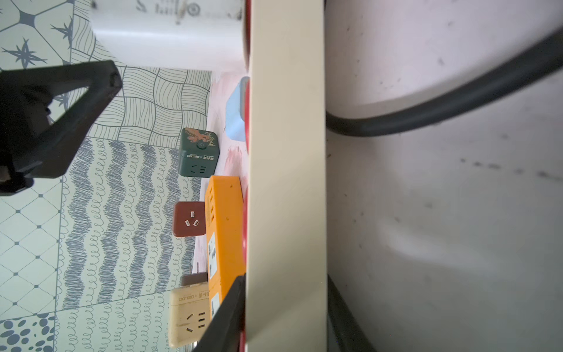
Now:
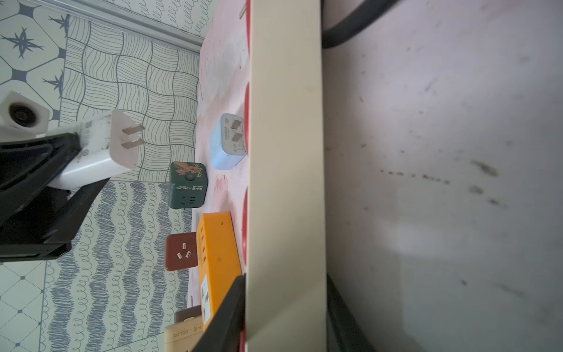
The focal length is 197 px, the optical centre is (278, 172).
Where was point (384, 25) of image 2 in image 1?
out of view
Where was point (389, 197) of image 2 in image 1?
[468, 195]
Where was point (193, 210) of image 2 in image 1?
[203, 180]
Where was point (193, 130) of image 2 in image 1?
[206, 96]
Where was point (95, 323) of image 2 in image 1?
[107, 275]
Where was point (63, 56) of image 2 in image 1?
[72, 1]
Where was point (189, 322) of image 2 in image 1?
[194, 288]
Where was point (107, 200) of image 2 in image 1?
[118, 161]
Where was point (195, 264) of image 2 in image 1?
[202, 232]
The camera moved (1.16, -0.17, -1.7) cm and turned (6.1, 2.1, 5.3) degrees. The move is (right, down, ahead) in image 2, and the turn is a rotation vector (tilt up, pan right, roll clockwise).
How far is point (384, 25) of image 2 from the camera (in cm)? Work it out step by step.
Same point in image 1: out of view, so can't triangulate
Depth by eye ≈ 7.8 cm
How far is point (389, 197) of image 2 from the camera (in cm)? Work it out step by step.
Same point in image 1: (468, 195)
Lens distortion: small
Corrected for the turn = (468, 195) rotated by (-6.1, -2.1, -5.3) degrees = (459, 198)
Shift in x = 459 - 389 = 70 px
Pixels from centre = 459 - 278 = 181 px
Depth = (focal length * move right - pixels from centre * move ahead) / shift = (197 * 1.16 - 181 * (-1.7)) / 70 = (228.52 - (-307.7)) / 70 = 536.22 / 70 = 7.7 cm
